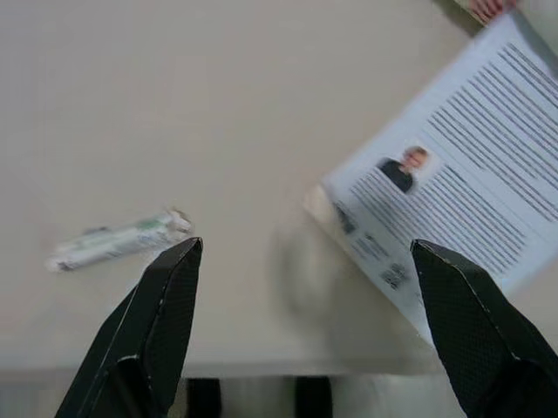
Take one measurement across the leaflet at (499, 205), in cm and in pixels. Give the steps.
Actual size ≈ 14.5 cm
Endpoints: (408, 107), (550, 260)
Size in pixels = √((550 - 408)² + (260 - 107)²) = 209 px
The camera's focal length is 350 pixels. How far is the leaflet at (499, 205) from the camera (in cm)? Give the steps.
Depth = focal length · actual size / size in pixels = 350 · 14.5 / 209 = 24.3 cm
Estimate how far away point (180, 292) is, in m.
0.09
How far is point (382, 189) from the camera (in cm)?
26.0
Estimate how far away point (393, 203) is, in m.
0.26
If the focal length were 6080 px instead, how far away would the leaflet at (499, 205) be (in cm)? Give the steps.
Depth = focal length · actual size / size in pixels = 6080 · 14.5 / 209 = 421.8 cm
